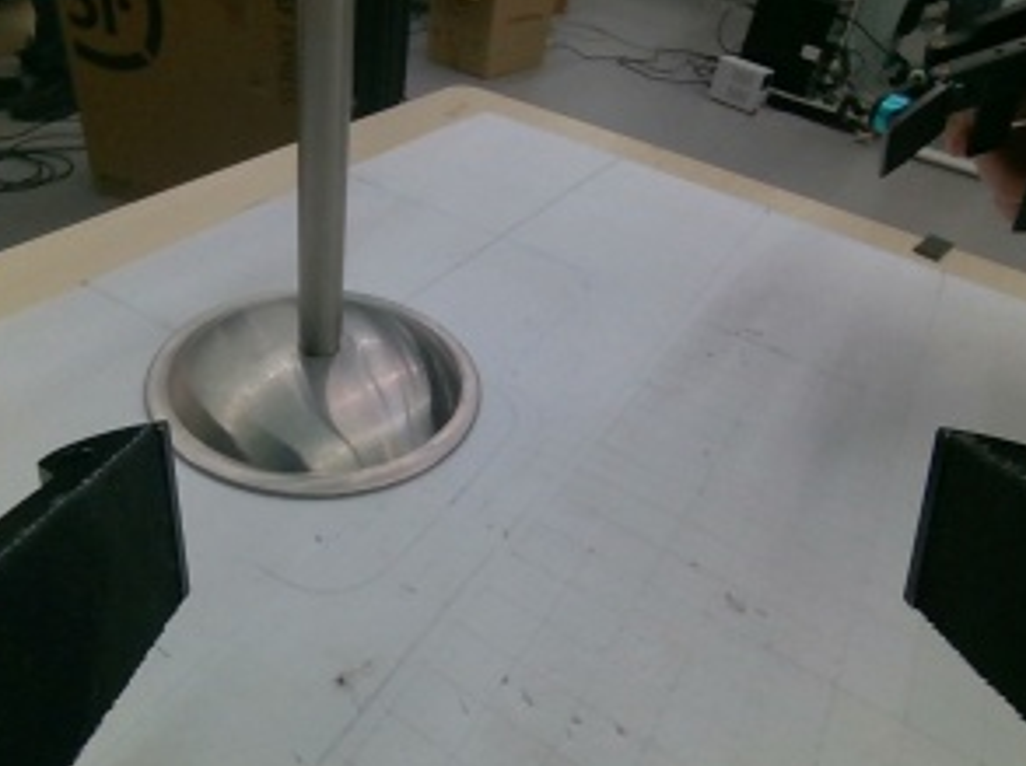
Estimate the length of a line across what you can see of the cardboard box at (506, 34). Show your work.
Actual span ≈ 45.2 cm
Edge pixels: (432, 34), (548, 34)
Span in pixels = 548 - 432 = 116 px
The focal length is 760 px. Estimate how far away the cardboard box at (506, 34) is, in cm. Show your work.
Depth = focal length × actual span / span in pixels = 760 × 45.2 / 116 = 296.1 cm
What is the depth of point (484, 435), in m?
0.337
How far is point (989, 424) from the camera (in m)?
0.397
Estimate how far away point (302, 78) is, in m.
0.264
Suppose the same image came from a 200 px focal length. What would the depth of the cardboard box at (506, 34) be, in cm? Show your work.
Depth = focal length × actual span / span in pixels = 200 × 45.2 / 116 = 77.9 cm
